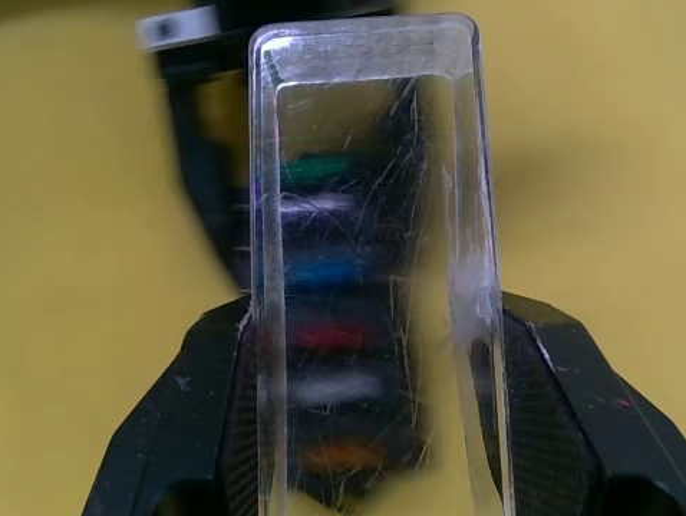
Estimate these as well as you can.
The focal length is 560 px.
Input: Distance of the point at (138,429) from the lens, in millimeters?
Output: 63 millimeters
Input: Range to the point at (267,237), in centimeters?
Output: 9.8 centimeters
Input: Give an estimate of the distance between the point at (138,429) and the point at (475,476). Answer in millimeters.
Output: 62 millimeters
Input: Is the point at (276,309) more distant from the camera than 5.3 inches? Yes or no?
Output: No
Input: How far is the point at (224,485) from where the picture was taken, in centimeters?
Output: 6.0 centimeters
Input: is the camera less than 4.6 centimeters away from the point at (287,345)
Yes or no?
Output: No
